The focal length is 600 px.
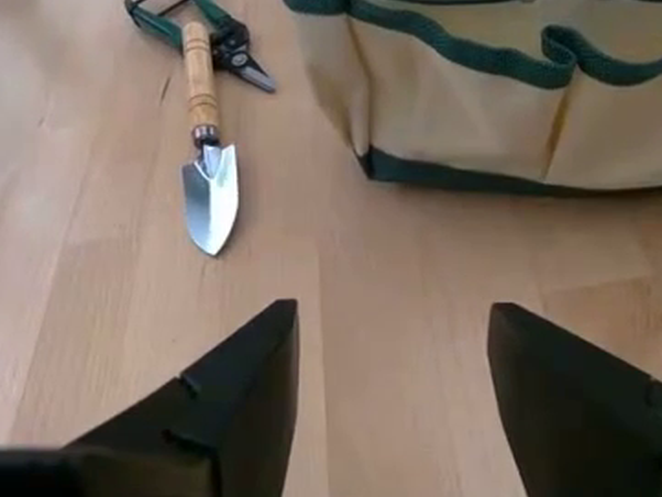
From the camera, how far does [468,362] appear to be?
0.233 m

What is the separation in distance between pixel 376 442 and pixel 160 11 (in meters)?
0.366

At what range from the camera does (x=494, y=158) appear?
0.805 ft

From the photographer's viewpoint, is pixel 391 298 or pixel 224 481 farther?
pixel 391 298

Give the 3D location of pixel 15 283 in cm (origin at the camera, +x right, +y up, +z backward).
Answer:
(-16.5, -1.8, -31.3)

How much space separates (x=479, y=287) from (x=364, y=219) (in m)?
0.067

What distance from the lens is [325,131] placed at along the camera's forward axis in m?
0.330

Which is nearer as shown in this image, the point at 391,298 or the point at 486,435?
the point at 486,435

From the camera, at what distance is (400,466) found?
0.216m

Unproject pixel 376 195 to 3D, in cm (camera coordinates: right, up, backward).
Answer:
(2.3, 2.7, -29.5)

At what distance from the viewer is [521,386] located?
0.292 ft

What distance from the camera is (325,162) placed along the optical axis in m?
0.316

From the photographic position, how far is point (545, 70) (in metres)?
0.191

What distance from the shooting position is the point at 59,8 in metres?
0.490

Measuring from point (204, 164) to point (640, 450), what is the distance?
0.293 meters

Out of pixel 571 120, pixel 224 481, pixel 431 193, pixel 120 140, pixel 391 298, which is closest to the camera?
pixel 224 481

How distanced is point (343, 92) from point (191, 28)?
0.600 ft

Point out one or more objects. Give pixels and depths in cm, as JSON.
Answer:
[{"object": "wooden-handled trowel", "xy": [204, 132], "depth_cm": 33.3}, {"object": "shears", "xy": [211, 17], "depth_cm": 41.3}]
